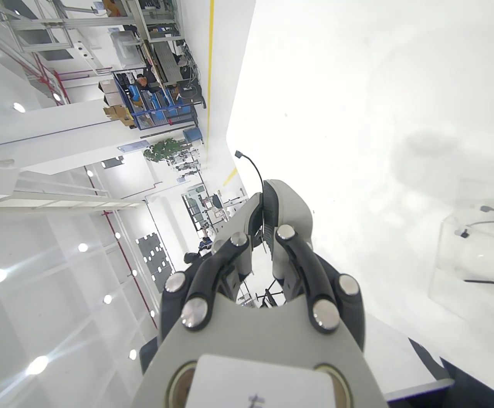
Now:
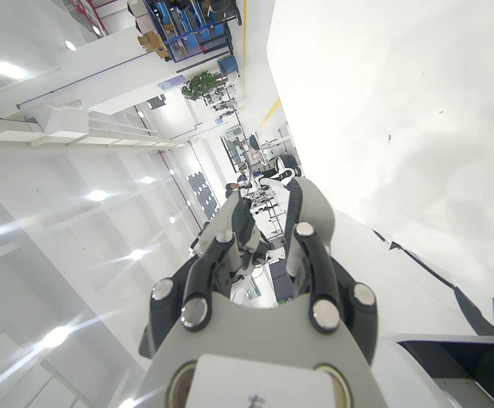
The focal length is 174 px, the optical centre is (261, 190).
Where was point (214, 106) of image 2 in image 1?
[176, 167]
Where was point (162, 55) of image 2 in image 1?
[127, 123]
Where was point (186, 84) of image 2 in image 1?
[150, 148]
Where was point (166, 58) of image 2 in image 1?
[131, 126]
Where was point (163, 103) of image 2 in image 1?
[120, 163]
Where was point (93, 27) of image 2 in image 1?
[54, 94]
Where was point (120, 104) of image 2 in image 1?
[66, 164]
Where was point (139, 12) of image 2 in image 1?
[110, 90]
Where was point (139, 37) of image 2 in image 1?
[105, 108]
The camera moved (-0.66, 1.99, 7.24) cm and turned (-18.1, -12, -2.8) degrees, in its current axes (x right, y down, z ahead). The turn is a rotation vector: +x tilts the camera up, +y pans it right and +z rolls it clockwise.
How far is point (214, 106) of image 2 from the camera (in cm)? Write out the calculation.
Same point in image 1: (176, 167)
Lens distortion: small
With the camera's turn undone = (176, 167) rotated by (18.1, 12, 2.8) degrees = (214, 107)
Disparity in y = 107 - 106 = 1 px, too small to triangulate
Depth ≈ 605.9 cm
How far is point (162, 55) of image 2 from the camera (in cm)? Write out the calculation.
Same point in image 1: (127, 123)
Lens distortion: small
With the camera's turn undone = (127, 123) rotated by (18.1, 12, 2.8) degrees = (164, 58)
Disparity in y = 58 - 55 = 3 px, too small to triangulate
Depth ≈ 373.7 cm
